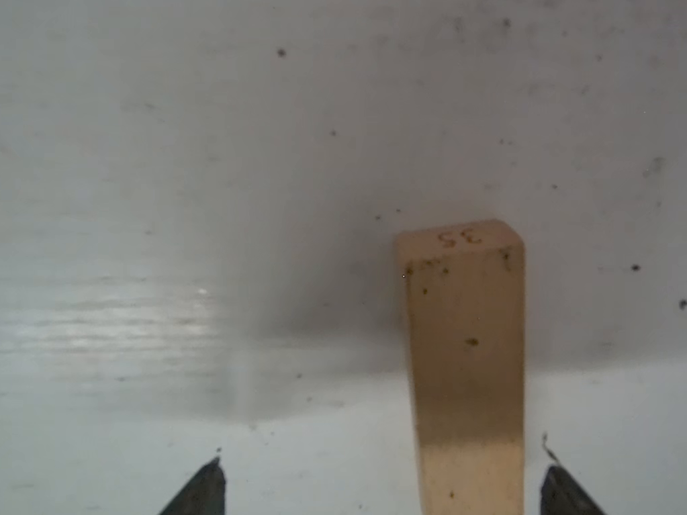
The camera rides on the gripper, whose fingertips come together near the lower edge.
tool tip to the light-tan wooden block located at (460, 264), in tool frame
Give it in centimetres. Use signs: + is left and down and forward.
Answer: (-1.6, -4.4, 1.3)
